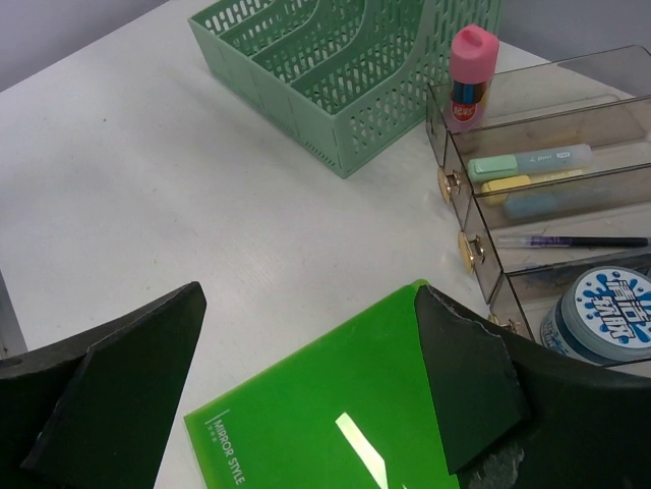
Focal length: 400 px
Distance the end effector must still advance to draw level with the pink bottle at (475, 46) (inches)? Just the number.
Answer: 11.2
What's the left-right separation from the fingertips to the pink bottle (inches)? Just the number. Use signs: + is right.
Answer: 5.4
Is the green folder on the left or right of the gripper as seen in the photo?
Answer: right
Would moving the gripper 0.3 in in its pointing direction leave it still before the green folder?
Answer: yes
